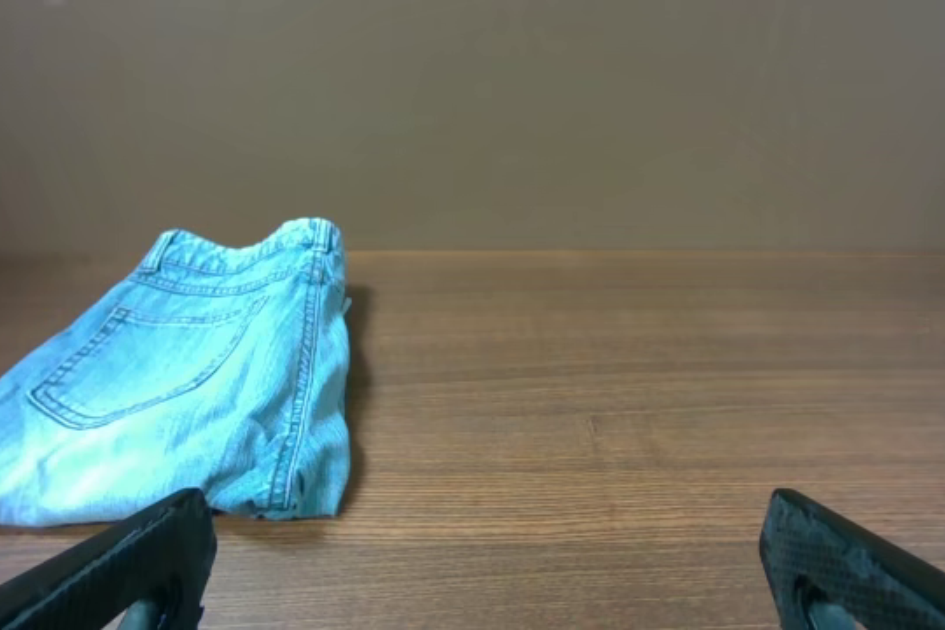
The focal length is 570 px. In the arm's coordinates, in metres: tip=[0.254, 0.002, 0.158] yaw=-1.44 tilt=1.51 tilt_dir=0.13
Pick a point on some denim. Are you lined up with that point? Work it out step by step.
Denim: at (179, 394)
Going straight down, the gripper lands: below the picture
Offset right in the picture ≈ -0.185 m
Offset up in the picture ≈ 0.205 m
Picture right, in the arm's axes = (cos(yaw), sin(yaw)) = (cos(-1.44), sin(-1.44)) = (0.130, -0.991)
Picture up, in the arm's axes = (-sin(yaw), cos(yaw)) = (0.991, 0.130)
Move = offset right × picture right + offset up × picture up = -0.185 × (0.130, -0.991) + 0.205 × (0.991, 0.130) = (0.179, 0.210) m
New position = tip + move = (0.254, 0.002) + (0.179, 0.210) = (0.433, 0.212) m
Distance to move = √(0.179² + 0.210²) = 0.276 m
Lined up (within 0.02 m)? 0.276 ≥ 0.02, so no
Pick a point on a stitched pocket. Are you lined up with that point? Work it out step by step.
Stitched pocket: at (147, 359)
Going straight down, the gripper lands: below the picture
Offset right in the picture ≈ -0.239 m
Offset up in the picture ≈ 0.263 m
Picture right, in the arm's axes = (cos(yaw), sin(yaw)) = (cos(-1.44), sin(-1.44)) = (0.130, -0.991)
Picture up, in the arm's axes = (-sin(yaw), cos(yaw)) = (0.991, 0.130)
Move = offset right × picture right + offset up × picture up = -0.239 × (0.130, -0.991) + 0.263 × (0.991, 0.130) = (0.230, 0.271) m
New position = tip + move = (0.254, 0.002) + (0.230, 0.271) = (0.484, 0.273) m
Distance to move = √(0.230² + 0.271²) = 0.355 m
Lined up (within 0.02 m)? 0.355 ≥ 0.02, so no
